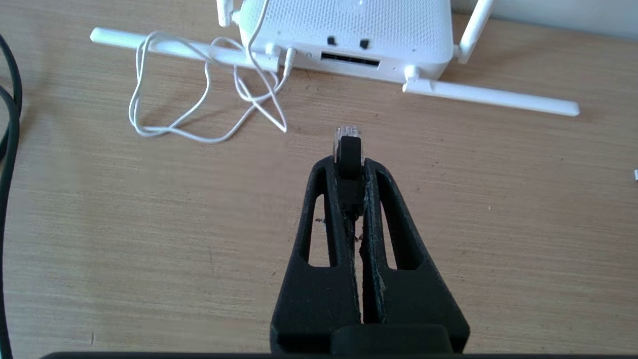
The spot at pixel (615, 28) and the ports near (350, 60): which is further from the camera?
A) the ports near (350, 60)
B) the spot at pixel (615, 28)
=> B)
